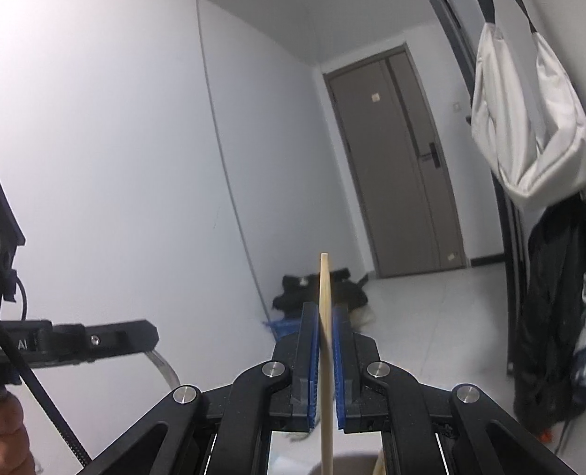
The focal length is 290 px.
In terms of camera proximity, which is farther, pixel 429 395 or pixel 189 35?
pixel 189 35

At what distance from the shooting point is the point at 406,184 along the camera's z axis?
2.291 m

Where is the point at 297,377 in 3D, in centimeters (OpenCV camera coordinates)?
(0.1, 4.0, 7.7)

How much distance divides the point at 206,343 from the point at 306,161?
1472 millimetres

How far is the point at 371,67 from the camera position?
7.189 feet

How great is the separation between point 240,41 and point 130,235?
60.40 inches

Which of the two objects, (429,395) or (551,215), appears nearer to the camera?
(429,395)

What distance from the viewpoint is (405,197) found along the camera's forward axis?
91.66 inches

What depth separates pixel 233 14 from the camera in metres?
1.622

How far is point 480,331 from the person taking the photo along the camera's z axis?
119.4 centimetres

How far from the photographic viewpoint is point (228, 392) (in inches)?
2.98

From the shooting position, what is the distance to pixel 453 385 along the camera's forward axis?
91.2 centimetres

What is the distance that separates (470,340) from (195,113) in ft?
5.796

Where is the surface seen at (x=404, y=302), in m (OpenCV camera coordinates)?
(0.779, 0.465, 1.903)

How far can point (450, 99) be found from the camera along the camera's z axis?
1.886 metres

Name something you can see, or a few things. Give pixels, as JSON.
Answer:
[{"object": "single wooden chopstick", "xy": [326, 361]}]

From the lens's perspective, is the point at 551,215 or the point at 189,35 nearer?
the point at 551,215

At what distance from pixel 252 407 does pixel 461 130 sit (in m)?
2.443
